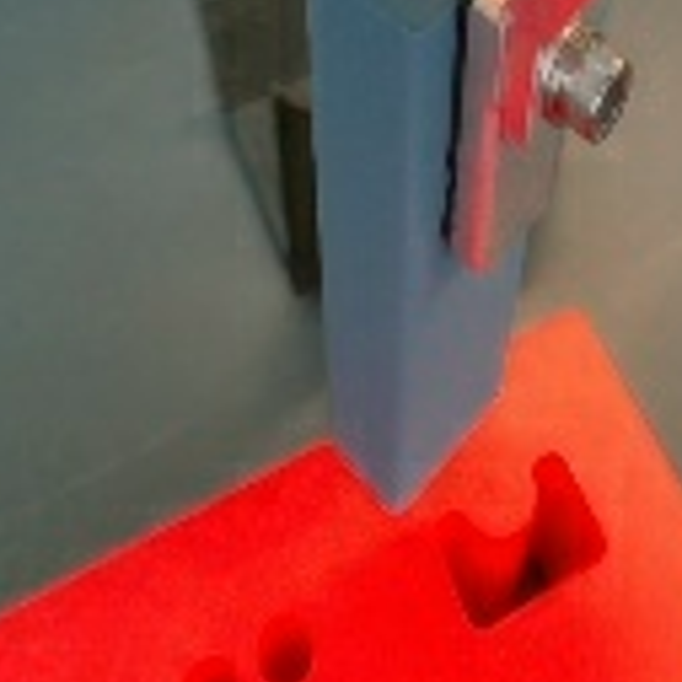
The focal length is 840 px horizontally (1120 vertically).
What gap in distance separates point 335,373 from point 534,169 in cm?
6.2

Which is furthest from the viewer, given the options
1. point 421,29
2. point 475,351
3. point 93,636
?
point 93,636

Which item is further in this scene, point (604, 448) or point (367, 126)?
point (604, 448)

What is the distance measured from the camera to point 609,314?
315mm

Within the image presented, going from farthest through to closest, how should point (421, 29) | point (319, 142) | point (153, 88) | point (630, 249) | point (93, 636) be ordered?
point (153, 88)
point (630, 249)
point (93, 636)
point (319, 142)
point (421, 29)

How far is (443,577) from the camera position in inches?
8.61

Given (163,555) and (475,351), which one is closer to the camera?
(475,351)

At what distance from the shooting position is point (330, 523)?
0.227 m

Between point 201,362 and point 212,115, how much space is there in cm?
9.8

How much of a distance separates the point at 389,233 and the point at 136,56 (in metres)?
0.279

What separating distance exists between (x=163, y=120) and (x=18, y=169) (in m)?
0.061

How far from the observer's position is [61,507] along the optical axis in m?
0.288

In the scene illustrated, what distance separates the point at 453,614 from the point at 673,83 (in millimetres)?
242

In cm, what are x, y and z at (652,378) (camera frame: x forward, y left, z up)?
(30.2, -11.4, -1.0)

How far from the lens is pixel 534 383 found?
244 mm

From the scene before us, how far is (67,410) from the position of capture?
12.00 inches

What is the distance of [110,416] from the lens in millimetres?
304

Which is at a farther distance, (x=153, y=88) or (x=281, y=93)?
(x=153, y=88)

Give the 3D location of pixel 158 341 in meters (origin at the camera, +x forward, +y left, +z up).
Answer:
(0.317, 0.067, 0.000)

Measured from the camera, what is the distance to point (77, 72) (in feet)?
1.261

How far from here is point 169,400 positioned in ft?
1.001

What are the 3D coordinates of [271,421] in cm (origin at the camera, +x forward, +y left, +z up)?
(30.0, 2.4, -2.1)

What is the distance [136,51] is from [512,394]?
0.233 meters
